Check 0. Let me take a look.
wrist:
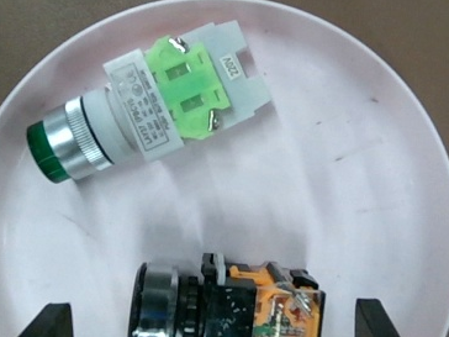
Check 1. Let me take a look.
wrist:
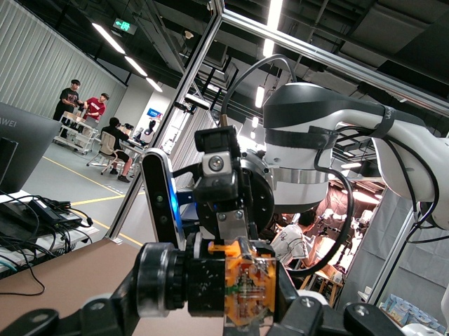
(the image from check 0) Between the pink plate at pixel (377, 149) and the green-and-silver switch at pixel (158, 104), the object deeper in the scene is the pink plate.
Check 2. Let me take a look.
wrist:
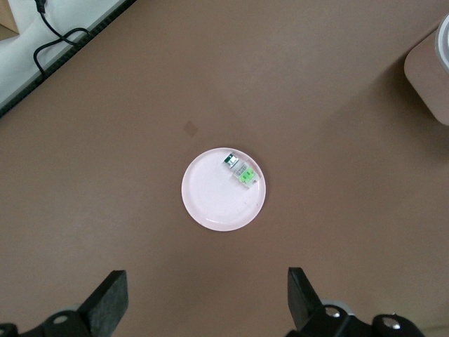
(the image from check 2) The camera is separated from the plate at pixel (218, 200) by 61 cm.
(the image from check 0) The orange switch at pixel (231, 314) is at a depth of 17 cm.
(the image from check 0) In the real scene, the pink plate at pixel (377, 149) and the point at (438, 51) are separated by 5 cm, point to point.
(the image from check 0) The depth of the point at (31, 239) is 19 cm.
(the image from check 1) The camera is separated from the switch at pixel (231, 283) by 12 cm.
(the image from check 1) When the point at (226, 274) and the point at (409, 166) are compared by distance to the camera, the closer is the point at (226, 274).
